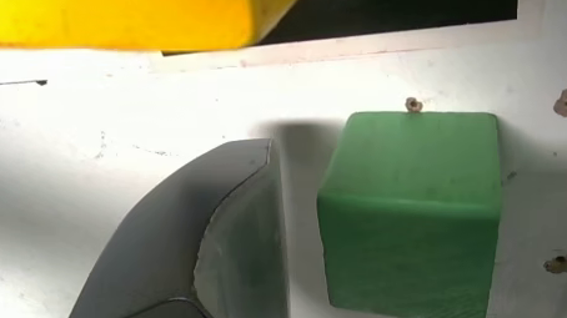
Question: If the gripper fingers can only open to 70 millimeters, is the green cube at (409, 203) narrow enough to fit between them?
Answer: yes

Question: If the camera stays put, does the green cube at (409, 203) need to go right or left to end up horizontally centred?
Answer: left

